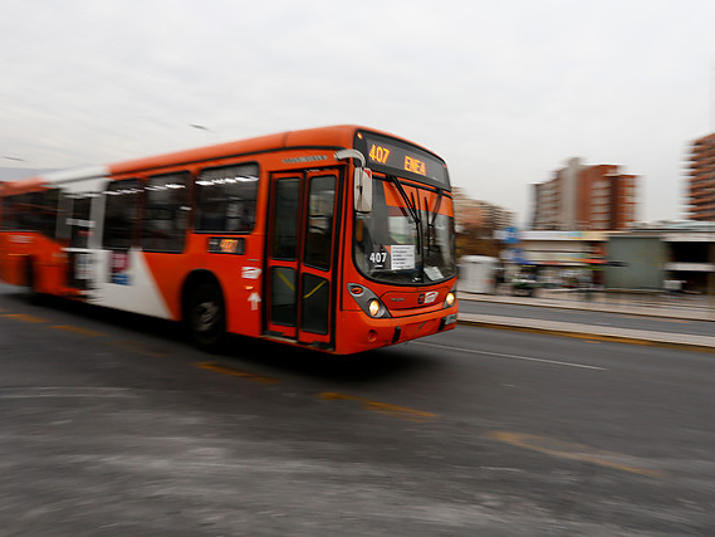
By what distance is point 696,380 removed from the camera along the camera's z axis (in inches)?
259

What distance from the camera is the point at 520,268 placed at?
34202 millimetres

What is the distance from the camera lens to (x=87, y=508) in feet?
8.86

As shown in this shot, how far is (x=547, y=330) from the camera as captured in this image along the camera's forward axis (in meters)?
10.4

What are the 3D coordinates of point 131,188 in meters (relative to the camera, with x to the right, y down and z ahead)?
(-3.94, -1.40, 8.34)

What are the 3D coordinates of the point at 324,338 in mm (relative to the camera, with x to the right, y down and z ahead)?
(-378, 808, 5567)

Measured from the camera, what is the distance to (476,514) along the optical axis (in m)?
2.83

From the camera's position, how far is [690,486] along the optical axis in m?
3.37

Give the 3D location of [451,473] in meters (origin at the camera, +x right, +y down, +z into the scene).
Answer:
(0.65, 1.42, 3.39)

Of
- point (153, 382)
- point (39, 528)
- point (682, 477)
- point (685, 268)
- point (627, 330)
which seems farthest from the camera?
point (685, 268)

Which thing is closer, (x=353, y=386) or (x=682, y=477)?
(x=682, y=477)

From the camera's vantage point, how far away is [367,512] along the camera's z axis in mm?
2809

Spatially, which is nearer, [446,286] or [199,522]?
[199,522]

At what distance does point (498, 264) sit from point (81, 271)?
20689 mm

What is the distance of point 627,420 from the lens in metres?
4.78

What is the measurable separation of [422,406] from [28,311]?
30.4ft

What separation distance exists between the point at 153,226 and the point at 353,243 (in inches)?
161

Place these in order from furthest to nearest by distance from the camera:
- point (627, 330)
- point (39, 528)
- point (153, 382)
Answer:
point (627, 330) → point (153, 382) → point (39, 528)

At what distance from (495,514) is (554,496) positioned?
0.53 m

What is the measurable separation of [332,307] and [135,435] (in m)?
2.41

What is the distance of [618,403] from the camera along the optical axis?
17.6 feet

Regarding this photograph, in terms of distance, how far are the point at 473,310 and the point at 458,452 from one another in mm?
11880

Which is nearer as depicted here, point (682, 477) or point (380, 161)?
point (682, 477)
